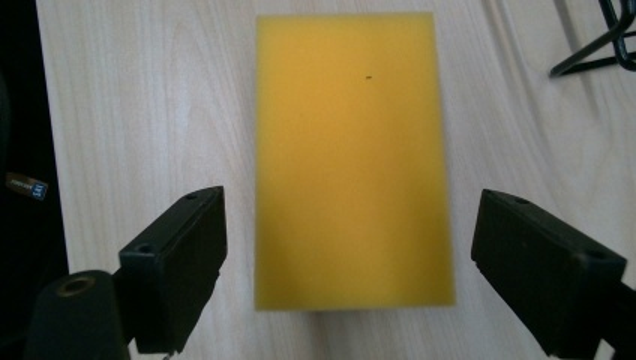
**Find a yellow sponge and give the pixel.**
column 353, row 158

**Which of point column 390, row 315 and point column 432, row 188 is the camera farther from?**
Point column 390, row 315.

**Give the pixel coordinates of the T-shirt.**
I can't find the T-shirt in this picture.

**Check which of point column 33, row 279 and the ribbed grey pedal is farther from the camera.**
The camera can't see the ribbed grey pedal from here.

